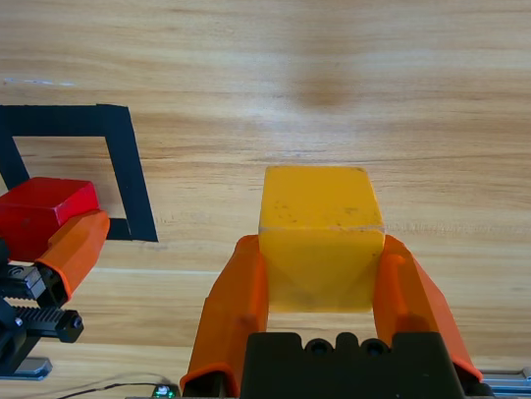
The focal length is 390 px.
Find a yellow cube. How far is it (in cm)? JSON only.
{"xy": [321, 226], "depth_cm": 12.5}
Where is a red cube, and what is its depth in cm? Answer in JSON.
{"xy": [29, 213], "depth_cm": 21.7}
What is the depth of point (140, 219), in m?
0.282
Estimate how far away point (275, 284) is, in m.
0.137
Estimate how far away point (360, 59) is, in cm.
21.7
